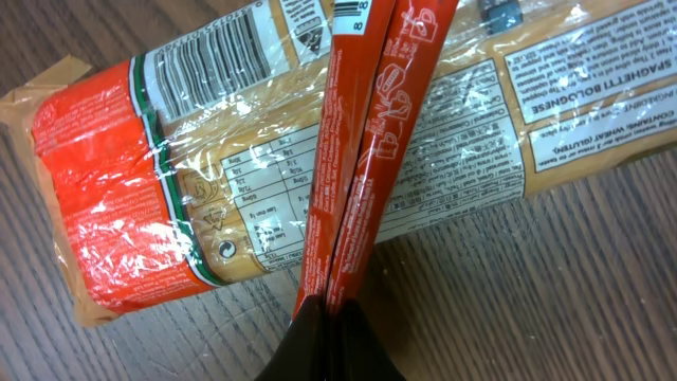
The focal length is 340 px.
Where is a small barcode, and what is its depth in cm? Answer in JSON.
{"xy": [213, 65], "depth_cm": 10.1}
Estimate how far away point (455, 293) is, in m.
0.12
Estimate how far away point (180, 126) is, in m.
0.10
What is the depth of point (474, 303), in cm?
12.2
